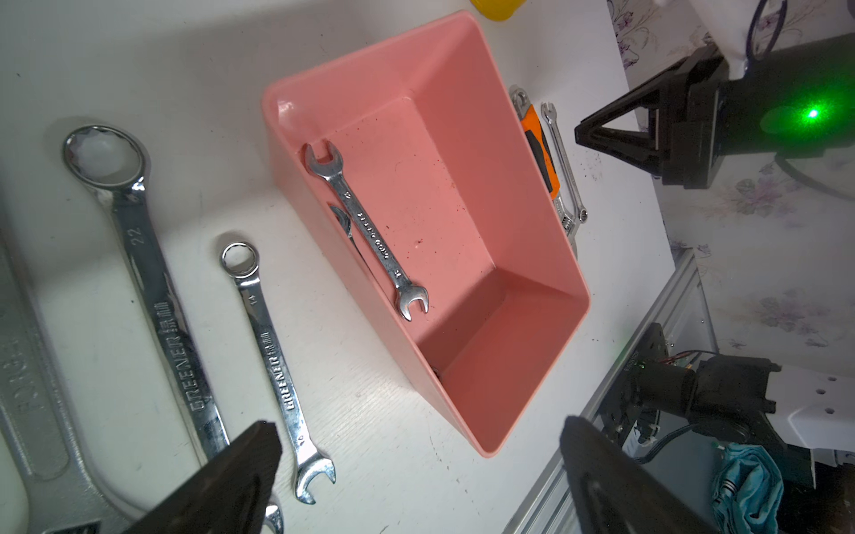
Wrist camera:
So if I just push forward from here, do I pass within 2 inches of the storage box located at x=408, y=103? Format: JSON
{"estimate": false}
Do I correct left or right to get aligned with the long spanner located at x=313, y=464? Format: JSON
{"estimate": "left"}
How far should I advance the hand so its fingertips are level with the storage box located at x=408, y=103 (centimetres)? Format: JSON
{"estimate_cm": 23.3}
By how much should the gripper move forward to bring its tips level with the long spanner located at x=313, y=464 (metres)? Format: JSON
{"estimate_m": 0.066}
